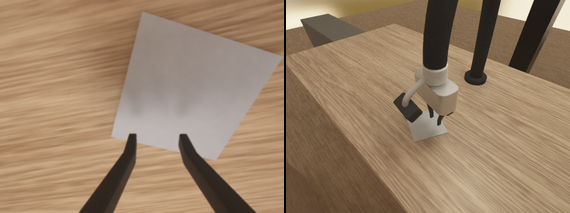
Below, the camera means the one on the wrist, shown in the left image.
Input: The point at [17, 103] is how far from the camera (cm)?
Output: 14.8 cm
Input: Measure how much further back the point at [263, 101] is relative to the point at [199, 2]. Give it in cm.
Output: 3.2 cm
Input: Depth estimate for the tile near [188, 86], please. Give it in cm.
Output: 13.6 cm
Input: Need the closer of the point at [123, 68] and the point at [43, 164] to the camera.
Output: The point at [123, 68]
